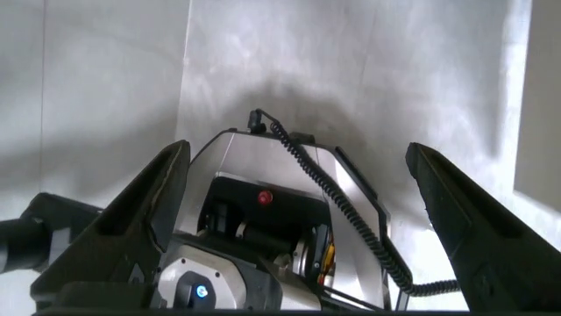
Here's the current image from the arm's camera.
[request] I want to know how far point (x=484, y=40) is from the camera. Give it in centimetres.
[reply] About 59.2 centimetres from the camera.
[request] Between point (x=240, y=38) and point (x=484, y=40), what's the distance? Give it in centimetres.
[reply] Just about 59.3 centimetres.
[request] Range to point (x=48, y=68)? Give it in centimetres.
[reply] The camera is 59.2 centimetres from point (x=48, y=68).
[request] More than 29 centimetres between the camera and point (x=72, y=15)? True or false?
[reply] True.
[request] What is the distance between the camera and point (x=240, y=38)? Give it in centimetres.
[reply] Looks like 82.4 centimetres.
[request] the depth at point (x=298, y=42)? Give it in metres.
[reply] Maybe 0.757 metres.
